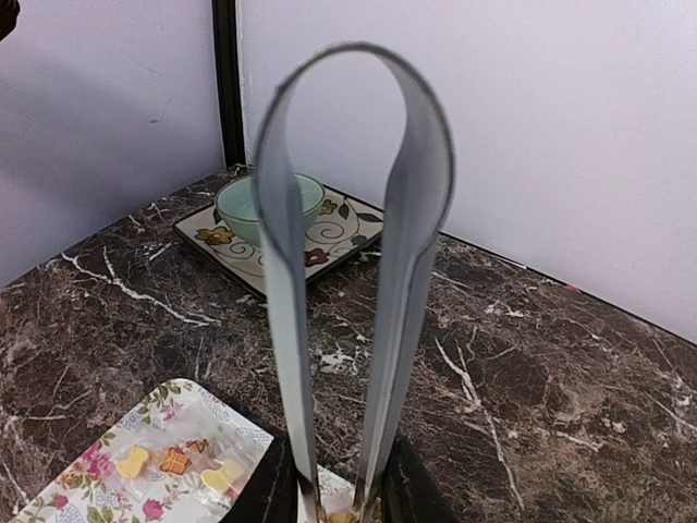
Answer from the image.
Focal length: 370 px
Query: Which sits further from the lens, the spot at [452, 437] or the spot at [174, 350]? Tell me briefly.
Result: The spot at [174, 350] lies farther out.
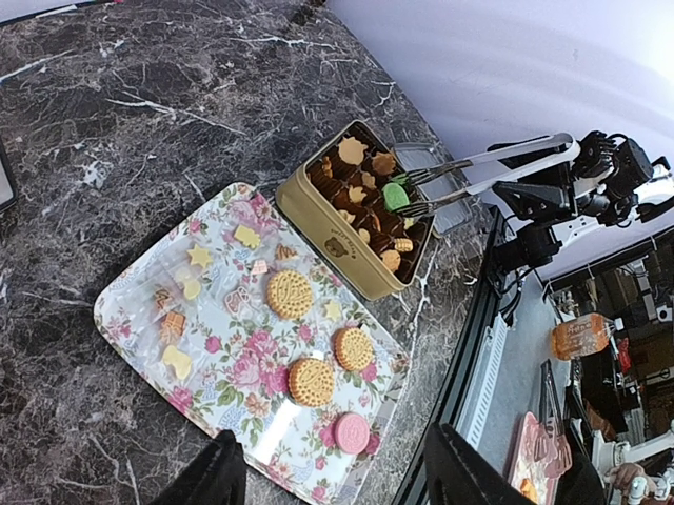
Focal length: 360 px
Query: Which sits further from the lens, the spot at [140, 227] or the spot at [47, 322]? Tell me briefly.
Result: The spot at [140, 227] lies farther out.
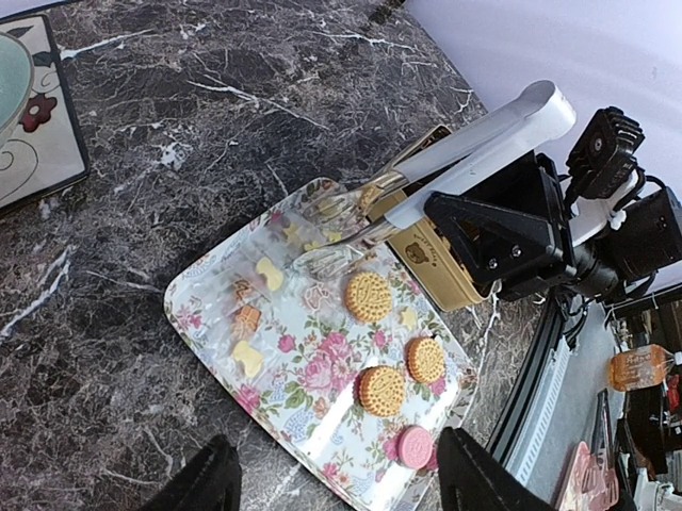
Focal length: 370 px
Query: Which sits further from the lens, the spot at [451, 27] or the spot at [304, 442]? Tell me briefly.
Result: The spot at [451, 27] lies farther out.
